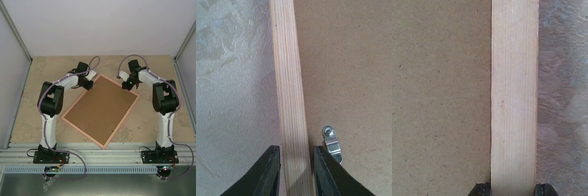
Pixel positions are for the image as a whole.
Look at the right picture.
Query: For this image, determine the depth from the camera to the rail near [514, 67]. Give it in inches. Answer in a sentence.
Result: The rail near [514, 67] lies at roughly 3.2 inches from the camera.
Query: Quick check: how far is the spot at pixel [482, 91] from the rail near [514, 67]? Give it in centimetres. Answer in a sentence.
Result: The real-world distance between the spot at pixel [482, 91] and the rail near [514, 67] is approximately 2.9 centimetres.
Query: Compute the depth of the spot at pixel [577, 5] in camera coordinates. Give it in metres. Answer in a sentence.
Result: Measured from the camera, the spot at pixel [577, 5] is 0.110 metres away.
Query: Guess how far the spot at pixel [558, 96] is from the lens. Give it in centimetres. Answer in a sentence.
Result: Seen from the camera, the spot at pixel [558, 96] lies at a depth of 11.0 centimetres.
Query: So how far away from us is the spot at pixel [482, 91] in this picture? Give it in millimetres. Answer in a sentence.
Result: Looking through the camera, the spot at pixel [482, 91] is about 108 millimetres away.
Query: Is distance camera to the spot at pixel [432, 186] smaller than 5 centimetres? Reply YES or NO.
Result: NO
